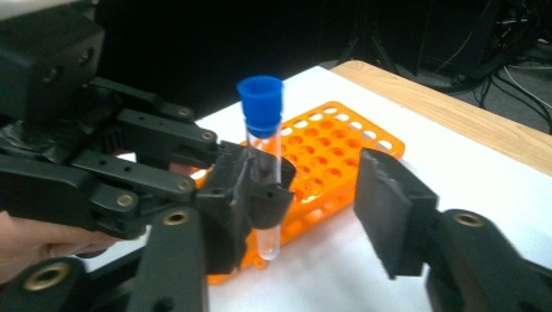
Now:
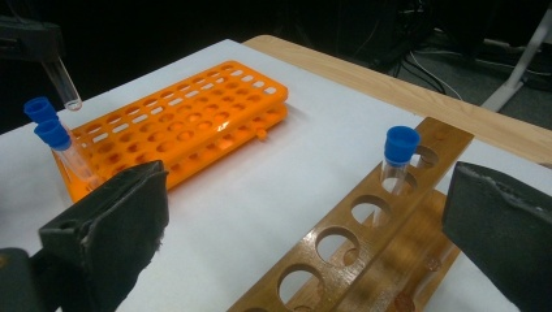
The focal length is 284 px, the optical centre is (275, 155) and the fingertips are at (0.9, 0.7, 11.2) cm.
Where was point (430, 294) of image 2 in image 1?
out of view
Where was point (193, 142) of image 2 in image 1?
[307, 205]
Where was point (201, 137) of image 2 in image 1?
[314, 199]
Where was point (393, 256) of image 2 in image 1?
out of view
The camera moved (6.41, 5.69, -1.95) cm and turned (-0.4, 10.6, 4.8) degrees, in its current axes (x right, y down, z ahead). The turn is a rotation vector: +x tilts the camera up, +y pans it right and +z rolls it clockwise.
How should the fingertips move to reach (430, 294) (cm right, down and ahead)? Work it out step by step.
In image 1: out of view, so can't triangulate
Depth ≈ 19.4 cm
Right of the camera ≈ 10.7 cm
Down from the camera ≈ 9.6 cm
Offset = (right, down, depth) - fingertips = (10.7, 9.6, 19.4) - (0.9, 0.7, 11.2) = (9.8, 8.9, 8.2) cm
Between the fingers? no
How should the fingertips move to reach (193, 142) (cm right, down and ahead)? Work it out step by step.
In image 1: (307, 205)
Lens distortion: small
With the camera's turn undone = (307, 205) rotated by (0.4, -10.6, -4.8) degrees = (258, 202)
Disparity in x = 258 - 193 = 65 px
Pixels from centre = 258 - 275 = -17 px
Depth = (focal length · move right - pixels from centre · move ahead) / disparity = (284 · 6.41 - (-17) · (-1.95)) / 65 = (1820.44 - 33.15) / 65 = 1787.29 / 65 = 27.5 cm
Right of the camera = (x - centre x) · depth / focal length = (193 - 275) · 27.5 / 284 = -7.9 cm
Down from the camera = (y - centre y) · depth / focal length = (142 - 155) · 27.5 / 284 = -1.3 cm
Offset = (right, down, depth) - fingertips = (-7.9, -1.3, 27.5) - (0.9, 0.7, 11.2) = (-8.8, -2.0, 16.3) cm
Between the fingers? no
